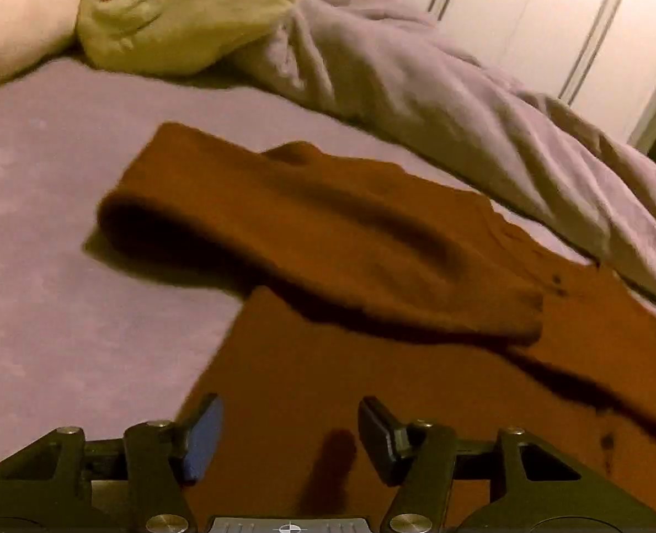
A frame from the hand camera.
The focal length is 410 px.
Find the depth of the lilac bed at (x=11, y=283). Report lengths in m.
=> 0.162
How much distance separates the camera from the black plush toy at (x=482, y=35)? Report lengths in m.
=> Not visible
